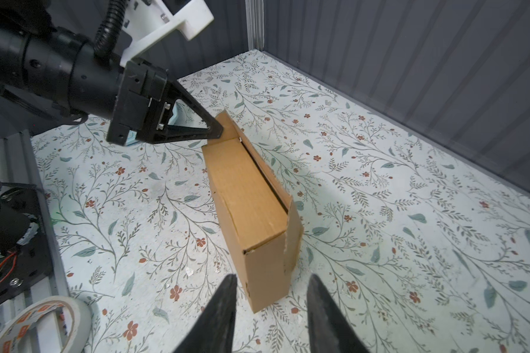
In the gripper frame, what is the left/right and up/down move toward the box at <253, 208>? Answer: 2.0 centimeters to the left, then 2.3 centimeters down
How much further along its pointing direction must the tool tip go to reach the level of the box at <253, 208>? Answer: around 9.1 centimeters
